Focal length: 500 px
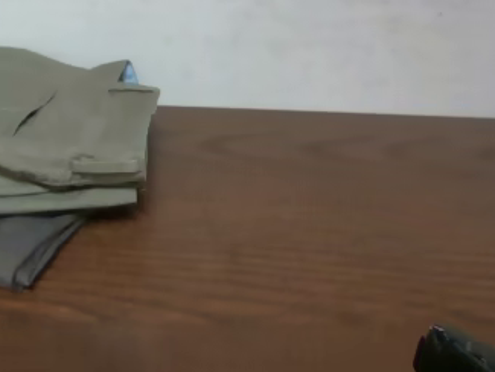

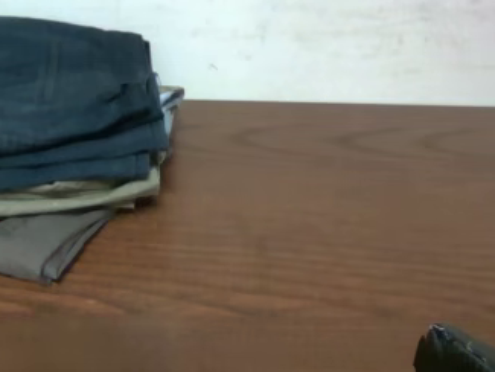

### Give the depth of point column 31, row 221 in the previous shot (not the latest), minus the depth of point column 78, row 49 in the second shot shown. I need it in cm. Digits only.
-12.3

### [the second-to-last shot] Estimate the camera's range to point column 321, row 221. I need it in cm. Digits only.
43.2

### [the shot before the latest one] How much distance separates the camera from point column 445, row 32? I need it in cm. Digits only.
59.7

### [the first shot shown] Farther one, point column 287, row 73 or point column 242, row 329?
point column 287, row 73

